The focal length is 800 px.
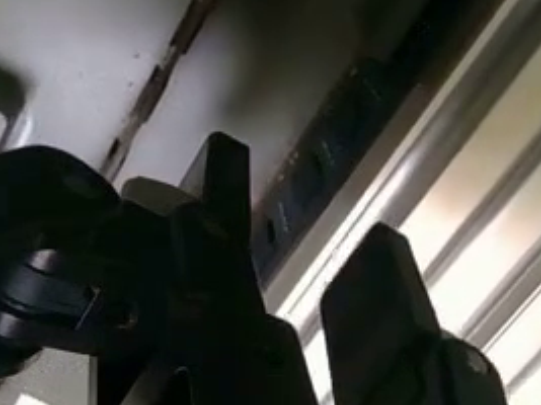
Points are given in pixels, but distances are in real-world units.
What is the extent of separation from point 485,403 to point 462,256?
84 millimetres

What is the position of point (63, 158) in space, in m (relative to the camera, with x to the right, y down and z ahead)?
(-0.029, -0.006, 0.112)

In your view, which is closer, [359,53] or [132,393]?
[132,393]

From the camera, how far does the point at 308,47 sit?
0.16 m

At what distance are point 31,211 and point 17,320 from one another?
0.044 feet

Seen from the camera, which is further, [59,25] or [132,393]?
[59,25]

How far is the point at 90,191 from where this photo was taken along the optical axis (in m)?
0.11

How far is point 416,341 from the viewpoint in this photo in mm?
121

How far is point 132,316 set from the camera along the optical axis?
0.348 ft

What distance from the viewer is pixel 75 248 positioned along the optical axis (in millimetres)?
100

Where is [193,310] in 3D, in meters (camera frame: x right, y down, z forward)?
(-0.009, 0.013, 0.098)

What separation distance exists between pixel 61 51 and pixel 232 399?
3.98 inches

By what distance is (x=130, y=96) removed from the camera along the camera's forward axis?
0.16 metres

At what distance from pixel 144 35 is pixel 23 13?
0.02 m

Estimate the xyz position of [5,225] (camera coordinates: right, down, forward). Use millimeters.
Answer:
(-31, 3, 94)

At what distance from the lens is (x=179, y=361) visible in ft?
0.30

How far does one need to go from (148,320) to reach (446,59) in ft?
0.23

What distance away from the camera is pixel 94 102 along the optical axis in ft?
0.54

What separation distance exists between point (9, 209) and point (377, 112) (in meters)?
0.07

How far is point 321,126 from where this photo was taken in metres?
0.16
